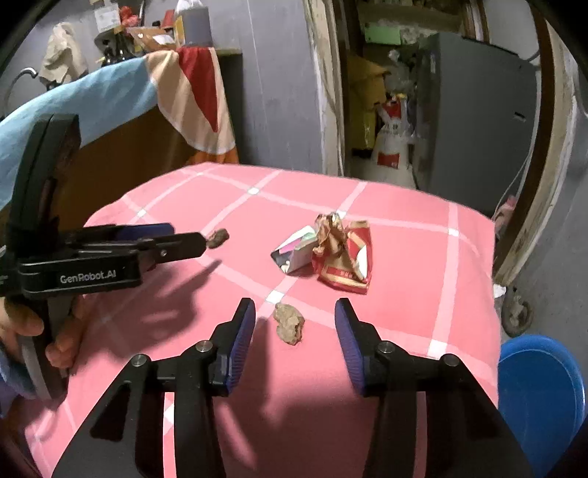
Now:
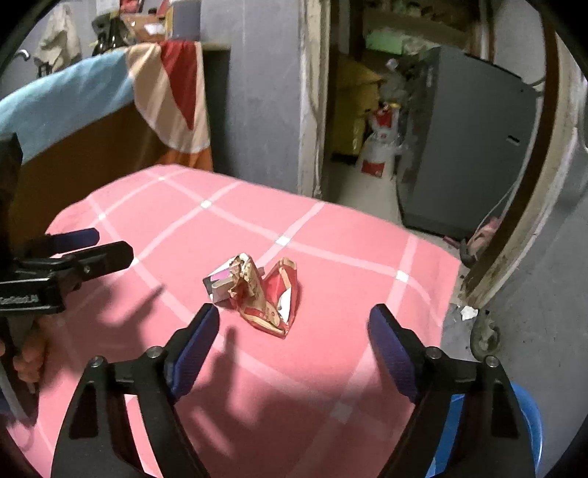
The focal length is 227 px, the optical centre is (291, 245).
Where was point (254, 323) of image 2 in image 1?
[335, 282]
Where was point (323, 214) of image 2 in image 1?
[369, 190]
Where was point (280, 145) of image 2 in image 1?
[302, 141]
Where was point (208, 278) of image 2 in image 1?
[277, 252]
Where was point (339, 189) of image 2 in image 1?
hidden
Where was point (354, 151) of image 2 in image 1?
[367, 145]
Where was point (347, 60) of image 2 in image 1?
[351, 56]
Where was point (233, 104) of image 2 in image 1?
[251, 106]
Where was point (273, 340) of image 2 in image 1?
[355, 298]
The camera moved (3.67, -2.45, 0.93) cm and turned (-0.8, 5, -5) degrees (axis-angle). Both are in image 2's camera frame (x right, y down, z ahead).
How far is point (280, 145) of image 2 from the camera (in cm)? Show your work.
Same point in image 1: (302, 141)
Lens distortion: too large to triangulate
Depth ≈ 58.7 cm
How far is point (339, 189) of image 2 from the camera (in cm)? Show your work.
Same point in image 1: hidden, so can't triangulate
Depth ≈ 123.6 cm
